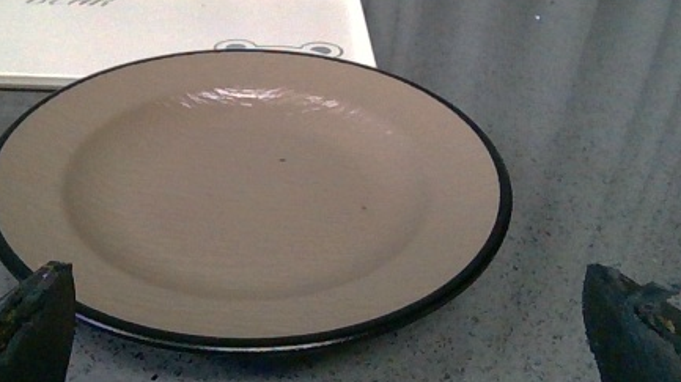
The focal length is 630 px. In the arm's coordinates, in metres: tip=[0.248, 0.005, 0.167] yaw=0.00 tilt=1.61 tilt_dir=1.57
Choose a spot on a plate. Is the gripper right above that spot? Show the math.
Plate: at (244, 200)
Going straight down, the gripper lands: below the image
Gap right in the image: about -0.020 m
Gap up in the image: about 0.175 m
Image right, in the arm's axes = (cos(yaw), sin(yaw)) = (cos(0.00), sin(0.00)) = (1.000, 0.000)
Image up, in the arm's axes = (-sin(yaw), cos(yaw)) = (0.000, 1.000)
Move = gap right * image right + gap up * image up = -0.020 * (1.000, 0.000) + 0.175 * (0.000, 1.000) = (-0.020, 0.175) m
Target = tip + move = (0.248, 0.005) + (-0.020, 0.175) = (0.228, 0.180) m
Distance to move = sqrt((-0.020)^2 + 0.175^2) = 0.176 m
Lined up (within 0.02 m)? 0.176 >= 0.02, so no
